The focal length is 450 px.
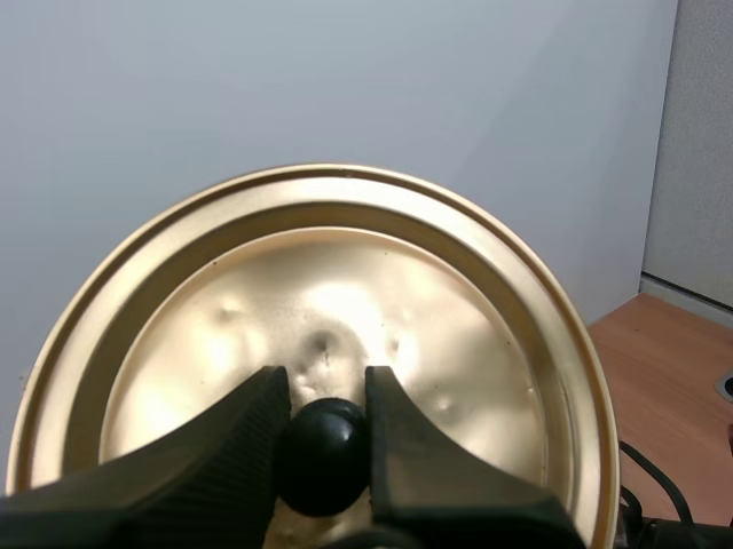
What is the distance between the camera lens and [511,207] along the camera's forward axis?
0.56 m

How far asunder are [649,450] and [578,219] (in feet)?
1.05

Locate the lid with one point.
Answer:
[321,286]

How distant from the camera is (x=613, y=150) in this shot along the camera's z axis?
63.1 centimetres

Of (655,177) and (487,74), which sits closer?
(487,74)

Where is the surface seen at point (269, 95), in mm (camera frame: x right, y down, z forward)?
(-86, -146, 363)

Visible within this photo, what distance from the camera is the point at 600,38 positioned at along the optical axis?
54.0 centimetres

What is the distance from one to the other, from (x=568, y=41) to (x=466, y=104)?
0.16 m

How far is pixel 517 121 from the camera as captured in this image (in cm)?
51.6

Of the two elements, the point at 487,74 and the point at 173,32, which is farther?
the point at 487,74

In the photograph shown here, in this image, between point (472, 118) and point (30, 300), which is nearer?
point (30, 300)

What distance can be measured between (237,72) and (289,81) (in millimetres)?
43

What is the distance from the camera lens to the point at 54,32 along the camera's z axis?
11.00 inches

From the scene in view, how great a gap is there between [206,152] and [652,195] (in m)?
0.71

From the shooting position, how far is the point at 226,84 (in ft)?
1.12

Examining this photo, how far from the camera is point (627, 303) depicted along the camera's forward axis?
2.605 ft

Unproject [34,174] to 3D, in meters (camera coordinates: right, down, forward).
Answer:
(-0.232, -0.068, 0.301)

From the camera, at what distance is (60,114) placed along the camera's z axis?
296 mm
